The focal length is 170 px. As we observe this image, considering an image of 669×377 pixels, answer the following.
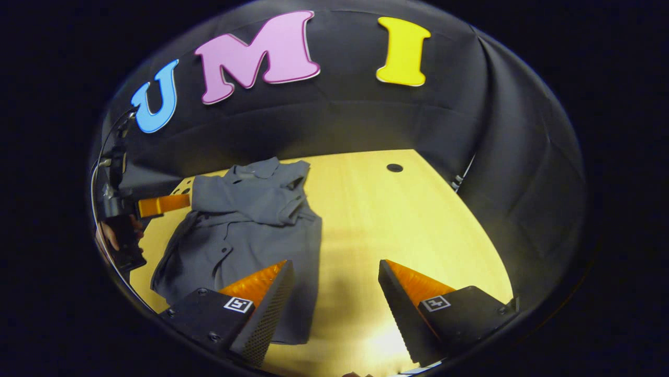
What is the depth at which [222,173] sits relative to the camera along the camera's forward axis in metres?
0.614

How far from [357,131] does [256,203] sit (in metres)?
0.408

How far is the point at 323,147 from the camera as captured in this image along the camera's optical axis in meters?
0.593

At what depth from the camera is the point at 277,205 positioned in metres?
0.347

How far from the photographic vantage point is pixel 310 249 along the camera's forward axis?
0.292 metres

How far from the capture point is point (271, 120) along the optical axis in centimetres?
46.1

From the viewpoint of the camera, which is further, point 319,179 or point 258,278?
point 319,179

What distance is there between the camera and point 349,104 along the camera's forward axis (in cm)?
44.4

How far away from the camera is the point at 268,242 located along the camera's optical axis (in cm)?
31.6

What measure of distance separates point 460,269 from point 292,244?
339mm

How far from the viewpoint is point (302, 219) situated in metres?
0.355

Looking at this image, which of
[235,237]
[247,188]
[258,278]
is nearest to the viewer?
[258,278]

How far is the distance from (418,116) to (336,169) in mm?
363

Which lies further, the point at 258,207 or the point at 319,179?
the point at 319,179

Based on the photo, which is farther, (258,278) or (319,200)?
(319,200)

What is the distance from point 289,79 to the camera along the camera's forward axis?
0.348 m

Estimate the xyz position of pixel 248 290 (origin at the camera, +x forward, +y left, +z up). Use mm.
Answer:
(81, 57, -76)

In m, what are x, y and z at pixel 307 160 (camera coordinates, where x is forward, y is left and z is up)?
(0.615, 0.101, 0.118)

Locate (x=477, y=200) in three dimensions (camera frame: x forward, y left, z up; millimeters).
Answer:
(483, -561, -47)

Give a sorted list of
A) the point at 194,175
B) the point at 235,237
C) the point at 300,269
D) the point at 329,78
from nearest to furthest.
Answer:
1. the point at 300,269
2. the point at 235,237
3. the point at 329,78
4. the point at 194,175

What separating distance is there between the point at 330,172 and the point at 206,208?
0.401 meters

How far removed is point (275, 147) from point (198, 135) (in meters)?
0.314

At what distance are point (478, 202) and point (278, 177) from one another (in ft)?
2.460
